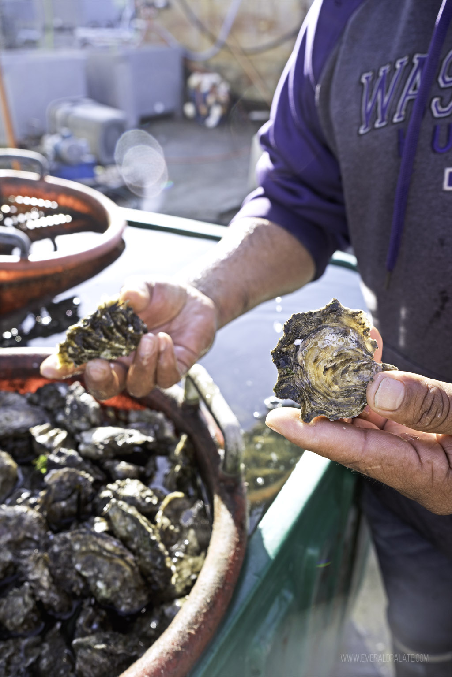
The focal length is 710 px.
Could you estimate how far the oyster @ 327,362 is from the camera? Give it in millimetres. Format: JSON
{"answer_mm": 482}
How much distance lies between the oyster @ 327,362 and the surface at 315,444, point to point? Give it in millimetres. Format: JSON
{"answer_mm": 61}
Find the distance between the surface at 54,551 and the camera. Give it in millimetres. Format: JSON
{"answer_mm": 548}
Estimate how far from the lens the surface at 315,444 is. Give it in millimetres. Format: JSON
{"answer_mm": 452}
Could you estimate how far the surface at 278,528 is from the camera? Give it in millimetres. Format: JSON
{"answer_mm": 540}
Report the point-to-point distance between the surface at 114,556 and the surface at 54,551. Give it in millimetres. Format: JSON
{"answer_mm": 50}
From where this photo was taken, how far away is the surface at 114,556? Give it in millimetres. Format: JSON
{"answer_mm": 538}
